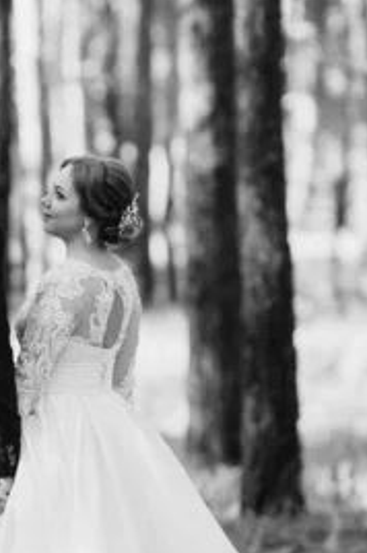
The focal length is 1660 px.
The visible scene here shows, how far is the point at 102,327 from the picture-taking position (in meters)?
5.87

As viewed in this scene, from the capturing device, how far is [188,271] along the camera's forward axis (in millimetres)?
11728

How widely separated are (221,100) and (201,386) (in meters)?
2.00

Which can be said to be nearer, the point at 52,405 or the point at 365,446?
the point at 52,405

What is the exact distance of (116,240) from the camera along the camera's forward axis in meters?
5.93

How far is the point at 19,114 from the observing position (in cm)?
3000

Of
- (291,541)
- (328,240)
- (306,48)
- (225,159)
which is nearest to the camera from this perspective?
(291,541)

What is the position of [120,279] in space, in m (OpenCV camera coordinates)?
(-0.22, 0.01, 5.94)

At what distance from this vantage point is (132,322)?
6020 millimetres

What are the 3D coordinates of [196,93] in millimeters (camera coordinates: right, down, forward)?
(92, -1256, 11473)

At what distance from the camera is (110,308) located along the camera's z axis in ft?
19.3

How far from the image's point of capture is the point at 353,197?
51836 mm

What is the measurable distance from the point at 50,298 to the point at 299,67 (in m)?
40.5

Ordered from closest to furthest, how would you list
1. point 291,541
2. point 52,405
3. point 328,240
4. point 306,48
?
1. point 52,405
2. point 291,541
3. point 306,48
4. point 328,240

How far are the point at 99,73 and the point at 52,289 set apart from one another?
97.9ft

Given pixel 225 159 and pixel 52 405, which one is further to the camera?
pixel 225 159

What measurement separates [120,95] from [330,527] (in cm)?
2618

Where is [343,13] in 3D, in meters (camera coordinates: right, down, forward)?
(3.43, -5.65, 35.97)

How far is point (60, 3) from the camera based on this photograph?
3285 cm

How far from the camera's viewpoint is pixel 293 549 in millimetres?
9564

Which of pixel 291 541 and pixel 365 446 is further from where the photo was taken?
pixel 365 446

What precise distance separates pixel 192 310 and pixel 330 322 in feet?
47.4

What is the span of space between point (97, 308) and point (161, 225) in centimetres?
3113
